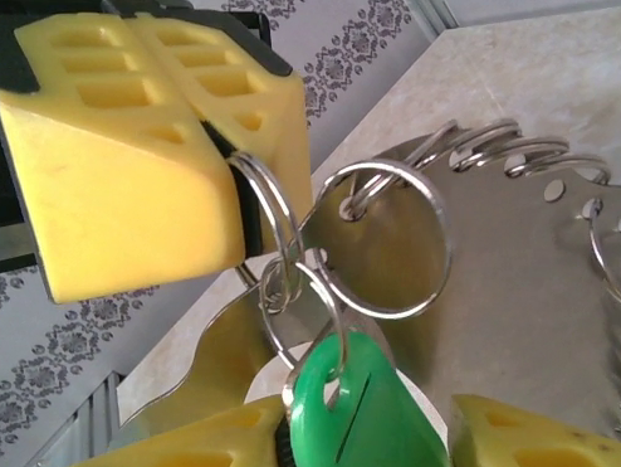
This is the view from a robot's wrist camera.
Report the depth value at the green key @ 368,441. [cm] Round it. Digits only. 8
